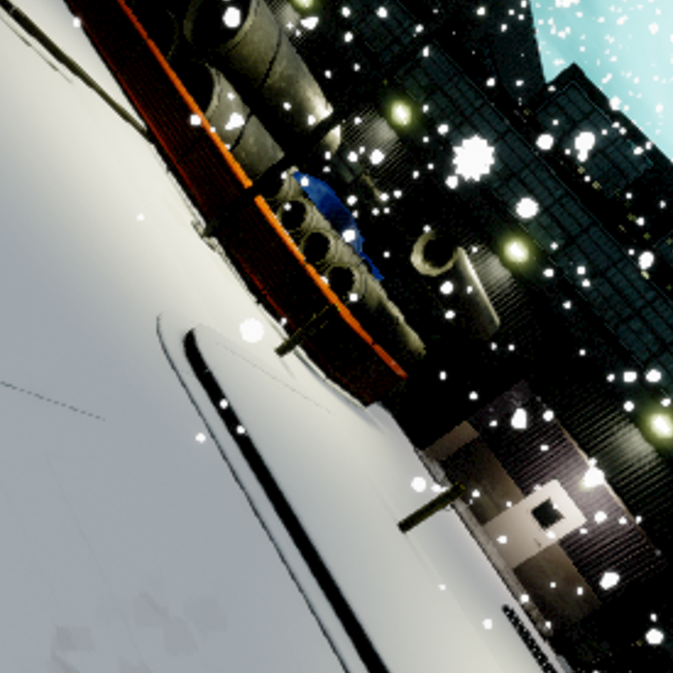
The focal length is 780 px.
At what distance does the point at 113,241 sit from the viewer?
1039 centimetres

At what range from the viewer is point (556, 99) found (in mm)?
27846

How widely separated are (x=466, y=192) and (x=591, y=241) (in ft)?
12.6

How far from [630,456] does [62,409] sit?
17.6 meters

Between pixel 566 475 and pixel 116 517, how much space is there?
63.3 feet

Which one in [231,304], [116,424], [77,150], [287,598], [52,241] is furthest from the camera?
[231,304]

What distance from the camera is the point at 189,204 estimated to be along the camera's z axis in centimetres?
1686

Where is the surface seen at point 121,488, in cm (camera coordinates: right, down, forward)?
(-166, 117, 577)

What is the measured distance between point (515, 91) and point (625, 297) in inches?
1199

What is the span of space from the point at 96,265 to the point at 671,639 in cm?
1671

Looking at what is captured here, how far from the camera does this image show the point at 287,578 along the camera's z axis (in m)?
7.48

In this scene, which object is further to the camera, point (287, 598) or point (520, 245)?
point (520, 245)

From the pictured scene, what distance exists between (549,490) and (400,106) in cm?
1235

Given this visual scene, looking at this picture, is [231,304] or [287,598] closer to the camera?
[287,598]

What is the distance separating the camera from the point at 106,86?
16350mm

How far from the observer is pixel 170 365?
888 cm

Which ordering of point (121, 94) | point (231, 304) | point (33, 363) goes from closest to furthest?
1. point (33, 363)
2. point (231, 304)
3. point (121, 94)

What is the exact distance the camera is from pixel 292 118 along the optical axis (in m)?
22.3

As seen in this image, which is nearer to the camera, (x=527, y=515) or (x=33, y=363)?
(x=33, y=363)

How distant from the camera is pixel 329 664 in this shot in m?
6.89

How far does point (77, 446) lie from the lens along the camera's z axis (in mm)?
5624

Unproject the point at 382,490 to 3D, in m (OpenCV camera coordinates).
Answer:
(0.77, 2.69, 13.32)

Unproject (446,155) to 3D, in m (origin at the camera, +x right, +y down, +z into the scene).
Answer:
(3.06, -5.00, 24.99)
